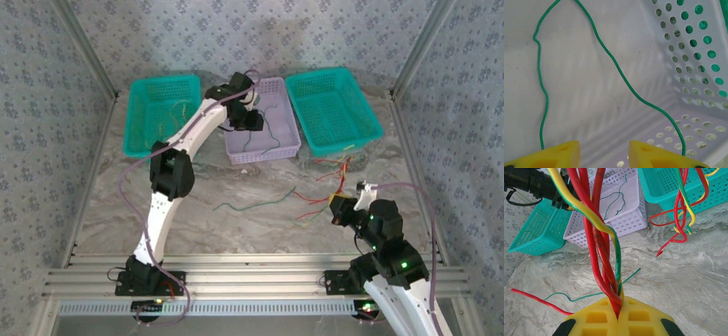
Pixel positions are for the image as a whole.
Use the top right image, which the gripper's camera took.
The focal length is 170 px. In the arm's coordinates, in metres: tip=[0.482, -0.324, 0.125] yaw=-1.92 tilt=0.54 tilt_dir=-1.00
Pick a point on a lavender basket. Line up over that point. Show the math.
Lavender basket: pixel (692, 58)
Spot straight below the gripper: (574, 117)
Offset right in the image ≈ 0.116 m
Offset up in the image ≈ 0.064 m
Image right, in the arm's axes = (cos(yaw), sin(yaw)) = (cos(-1.92), sin(-1.92)) = (-0.342, -0.940)
Image up, in the arm's axes = (-sin(yaw), cos(yaw)) = (0.940, -0.342)
Move = offset right · image right + offset up · image up = 0.116 · (-0.342, -0.940) + 0.064 · (0.940, -0.342) = (0.020, -0.131) m
Target = tip + move = (0.482, -0.324) + (0.020, -0.131) = (0.502, -0.455) m
Distance to move = √(0.020² + (-0.131)²) = 0.133 m
Already lined up (within 0.02 m)? 0.133 ≥ 0.02, so no
